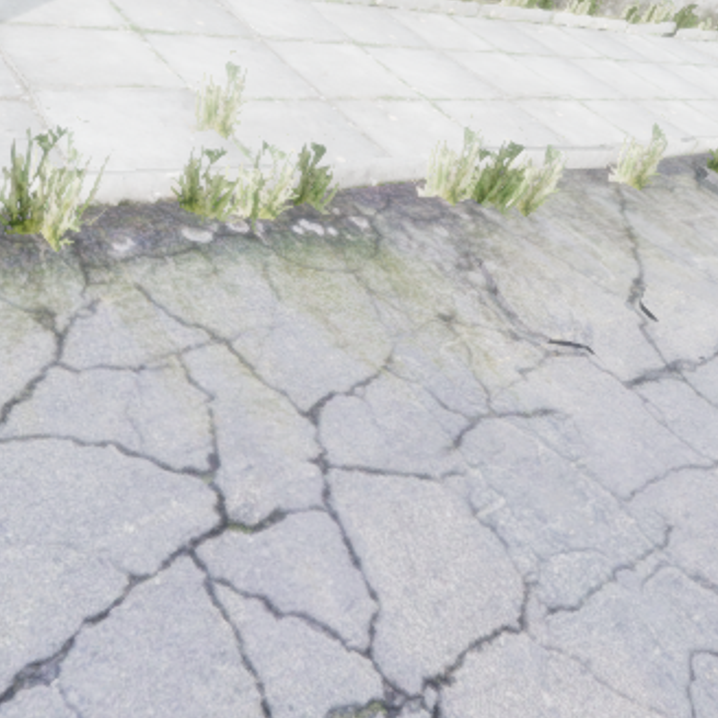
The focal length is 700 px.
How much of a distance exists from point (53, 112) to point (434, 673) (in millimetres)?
3142

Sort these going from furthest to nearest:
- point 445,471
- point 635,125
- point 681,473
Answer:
point 635,125
point 681,473
point 445,471

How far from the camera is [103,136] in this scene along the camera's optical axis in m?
3.50

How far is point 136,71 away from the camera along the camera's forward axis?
4131 millimetres

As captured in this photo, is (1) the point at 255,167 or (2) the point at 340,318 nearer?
(2) the point at 340,318

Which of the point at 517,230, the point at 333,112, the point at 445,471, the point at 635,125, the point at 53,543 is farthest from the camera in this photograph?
the point at 635,125

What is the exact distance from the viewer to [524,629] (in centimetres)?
230

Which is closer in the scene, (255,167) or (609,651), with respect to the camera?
(609,651)

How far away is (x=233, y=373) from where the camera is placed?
2.67 m

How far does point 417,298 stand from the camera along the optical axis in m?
3.39

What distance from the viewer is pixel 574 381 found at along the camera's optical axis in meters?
3.31

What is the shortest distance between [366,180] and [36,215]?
1881mm

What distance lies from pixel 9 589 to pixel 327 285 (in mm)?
1827

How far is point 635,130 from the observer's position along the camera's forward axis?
6443 millimetres

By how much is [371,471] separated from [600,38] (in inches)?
336

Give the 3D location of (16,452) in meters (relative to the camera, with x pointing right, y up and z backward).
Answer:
(-1.05, -0.27, -2.16)

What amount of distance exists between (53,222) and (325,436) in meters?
1.53

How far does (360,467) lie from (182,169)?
1753 millimetres

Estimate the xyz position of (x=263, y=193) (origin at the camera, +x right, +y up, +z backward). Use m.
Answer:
(-0.47, 0.83, -3.37)

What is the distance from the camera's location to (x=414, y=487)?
8.40 feet

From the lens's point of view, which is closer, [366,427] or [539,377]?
[366,427]

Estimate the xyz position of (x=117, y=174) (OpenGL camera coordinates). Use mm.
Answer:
(-1112, 860, -3105)

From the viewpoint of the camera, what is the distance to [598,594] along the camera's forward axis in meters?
2.49
